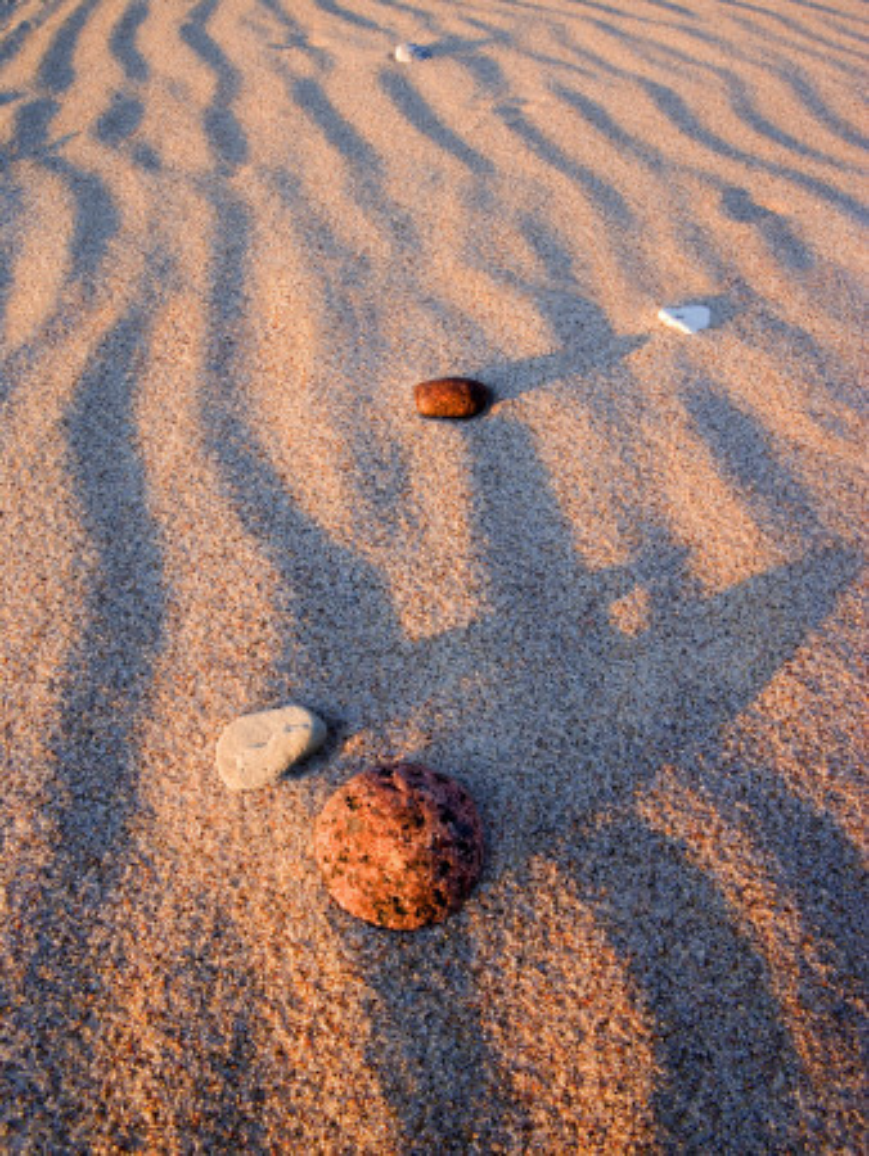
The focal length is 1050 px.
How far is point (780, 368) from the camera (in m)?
0.527
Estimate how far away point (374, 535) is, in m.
0.438
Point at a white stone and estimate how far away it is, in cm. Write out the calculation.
Location: (266, 746)
Edges: (219, 769), (320, 720)
Size in pixels = √((320 − 219)² + (769 − 720)²) = 112 px
Real size ≈ 3.8 cm
Distance from the camera = focal length × real size ÷ size in pixels = 1050 × 3.8 ÷ 112 = 35.6 cm
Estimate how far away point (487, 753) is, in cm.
36.5
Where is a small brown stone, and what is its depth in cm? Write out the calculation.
Location: (399, 846)
Edges: (314, 854), (482, 836)
Size in pixels = √((482 − 314)² + (854 − 836)²) = 169 px
Real size ≈ 5.2 cm
Distance from the camera = focal length × real size ÷ size in pixels = 1050 × 5.2 ÷ 169 = 32.3 cm
